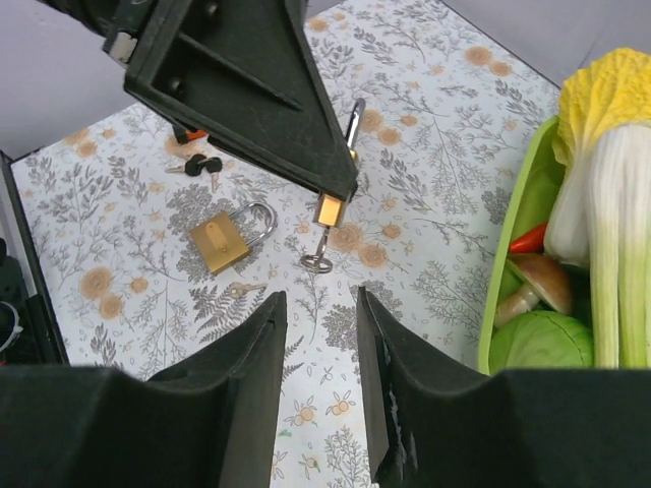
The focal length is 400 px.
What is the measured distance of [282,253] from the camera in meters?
0.470

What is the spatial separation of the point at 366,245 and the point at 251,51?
0.335m

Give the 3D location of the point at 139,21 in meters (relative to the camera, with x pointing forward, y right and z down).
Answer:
(0.137, -0.064, -0.079)

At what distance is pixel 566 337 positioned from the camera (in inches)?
12.03

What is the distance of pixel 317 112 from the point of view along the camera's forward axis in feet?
0.489

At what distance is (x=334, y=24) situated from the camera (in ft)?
2.117

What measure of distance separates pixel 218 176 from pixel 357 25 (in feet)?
1.129

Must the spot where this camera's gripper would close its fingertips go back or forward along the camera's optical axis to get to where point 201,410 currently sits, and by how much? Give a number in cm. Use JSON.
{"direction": "back", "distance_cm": 10.0}

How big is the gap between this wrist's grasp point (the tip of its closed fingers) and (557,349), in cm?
24.2

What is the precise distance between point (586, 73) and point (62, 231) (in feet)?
2.058

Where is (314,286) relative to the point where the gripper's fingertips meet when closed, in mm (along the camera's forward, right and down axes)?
(300, -11, 23)

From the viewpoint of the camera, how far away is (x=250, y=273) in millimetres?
463

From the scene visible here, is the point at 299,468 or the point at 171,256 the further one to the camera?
the point at 171,256

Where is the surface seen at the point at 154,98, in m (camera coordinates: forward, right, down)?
(0.135, -0.059, -0.051)

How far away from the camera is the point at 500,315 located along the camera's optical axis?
0.385m

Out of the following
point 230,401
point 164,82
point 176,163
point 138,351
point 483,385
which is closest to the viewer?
point 483,385

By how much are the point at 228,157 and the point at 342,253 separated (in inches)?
8.44

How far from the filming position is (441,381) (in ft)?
0.232

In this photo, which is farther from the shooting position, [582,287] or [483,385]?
[582,287]

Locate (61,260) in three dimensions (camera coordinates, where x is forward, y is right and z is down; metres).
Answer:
(0.494, -0.330, 0.015)

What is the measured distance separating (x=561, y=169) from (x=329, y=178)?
1.372 ft

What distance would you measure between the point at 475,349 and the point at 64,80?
0.662 metres

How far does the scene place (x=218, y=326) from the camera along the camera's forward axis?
438 millimetres

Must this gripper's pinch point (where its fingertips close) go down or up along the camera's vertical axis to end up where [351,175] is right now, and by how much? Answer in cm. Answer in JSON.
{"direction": "up", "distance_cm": 4.7}

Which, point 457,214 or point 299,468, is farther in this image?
point 457,214

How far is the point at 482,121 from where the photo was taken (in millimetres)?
530

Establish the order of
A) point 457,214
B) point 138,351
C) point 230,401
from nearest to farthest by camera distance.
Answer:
point 230,401
point 138,351
point 457,214
